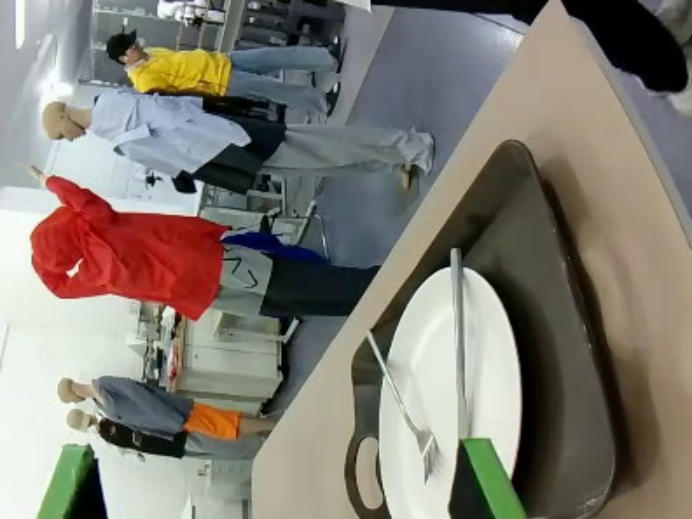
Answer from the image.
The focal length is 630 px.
Question: Please report the distance between the lens and the plate near (x=446, y=418). Give it in metres.
Answer: around 0.54 m

Question: How far away from the viewer does pixel (x=126, y=409) sit? Give it in metres.
Answer: around 4.04 m

Question: closer one? pixel (x=479, y=484) / pixel (x=177, y=383)
Answer: pixel (x=479, y=484)

Question: How far away from the viewer does pixel (x=387, y=30) sit? Give it in metres.
Answer: around 3.41 m

Question: Give me the range from the camera to pixel (x=168, y=360). Give it in metres.
Answer: around 4.43 m

Question: distance from camera to pixel (x=435, y=53)? Give it in metres.
Answer: around 2.73 m

Question: Tell me how far into the scene pixel (x=37, y=376) sits, measured from the camera. Give it in metres.
Answer: around 5.04 m

Question: Measure the straight-line distance from pixel (x=37, y=376) to the plate near (x=446, y=418). Give it in metres.
Answer: around 5.37 m

